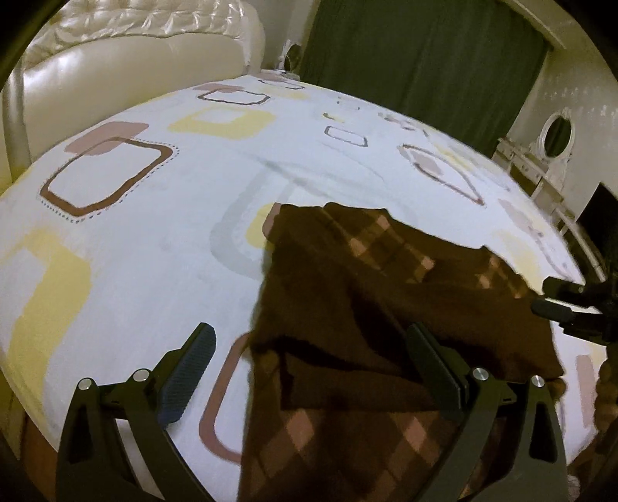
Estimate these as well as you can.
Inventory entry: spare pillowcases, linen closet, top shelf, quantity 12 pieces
**For my depth test, please say which of the bed sheet at pixel [155, 239] and pixel [377, 371] is the farther object.**
The bed sheet at pixel [155, 239].

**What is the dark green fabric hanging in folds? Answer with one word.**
Curtain

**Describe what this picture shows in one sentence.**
A brown garment with a diamond pattern lies on a bed with a white patterned sheet, with black gripper fingers reaching in from the bottom of the view.

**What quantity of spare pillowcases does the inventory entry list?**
The entry lists 12 pieces.

**Tell me how much more distant pixel [207, 172] is than pixel [151, 256]. Measure in mm.**
About 107 millimeters.

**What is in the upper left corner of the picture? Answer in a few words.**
A cream tufted headboard

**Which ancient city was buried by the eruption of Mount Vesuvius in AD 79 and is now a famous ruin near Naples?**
The city was Pompeii.

